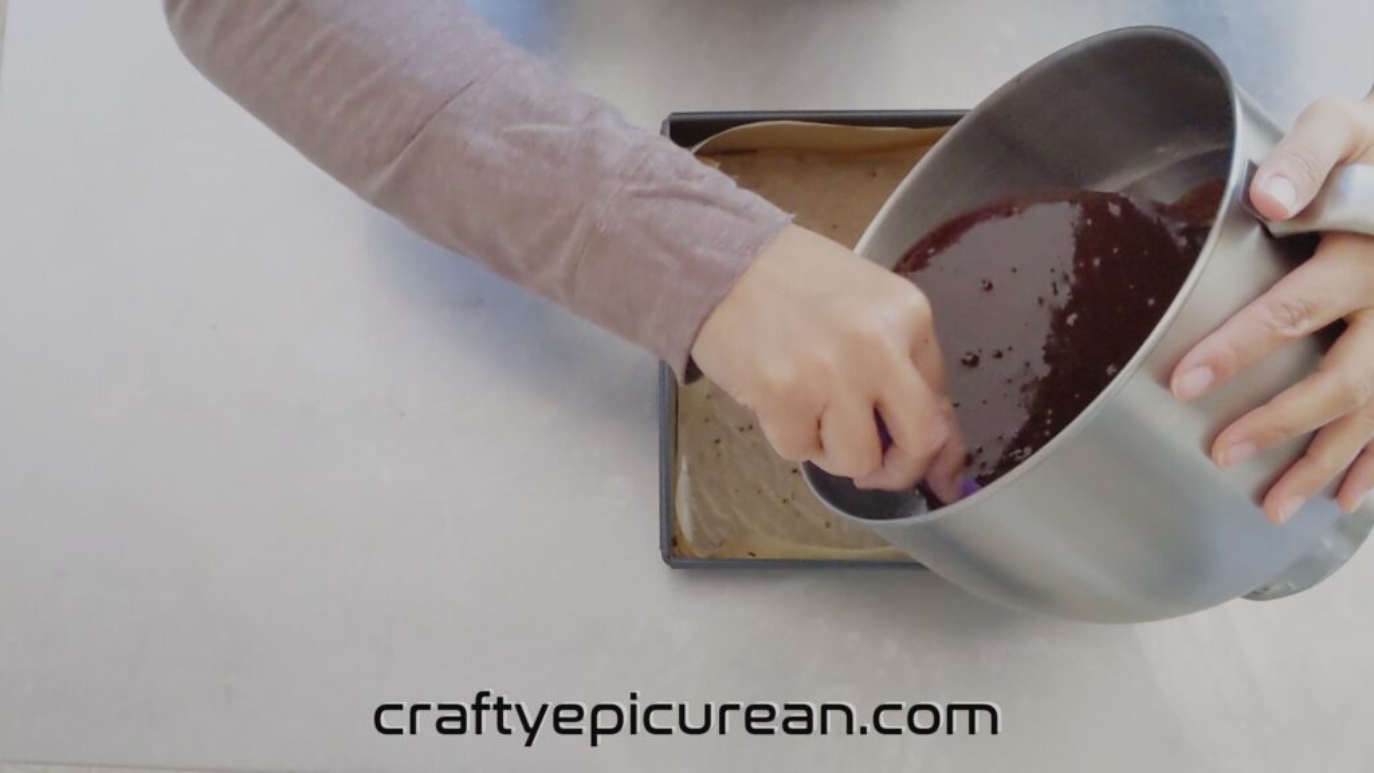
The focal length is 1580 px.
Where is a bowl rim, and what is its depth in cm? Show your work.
Pixel: (1166, 314)
Endpoints: (935, 520), (1184, 34)
Apparent size = √((1184 − 935)² + (520 − 34)²) = 546 px
True size ≈ 19.2 cm
Distance from the camera = focal length × true size / apparent size = 1580 × 19.2 / 546 = 55.6 cm
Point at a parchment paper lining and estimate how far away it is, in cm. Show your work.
Pixel: (719, 427)
Endpoints: (740, 554), (825, 125)
Apparent size = √((825 − 740)² + (554 − 125)²) = 437 px
True size ≈ 23.5 cm
Distance from the camera = focal length × true size / apparent size = 1580 × 23.5 / 437 = 85.0 cm
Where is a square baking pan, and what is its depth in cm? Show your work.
Pixel: (667, 383)
Endpoints: (699, 564), (799, 114)
Apparent size = √((799 − 699)² + (564 − 114)²) = 461 px
True size ≈ 24.1 cm
Distance from the camera = focal length × true size / apparent size = 1580 × 24.1 / 461 = 82.6 cm
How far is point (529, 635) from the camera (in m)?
0.823
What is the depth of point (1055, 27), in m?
0.891
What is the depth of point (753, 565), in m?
0.801
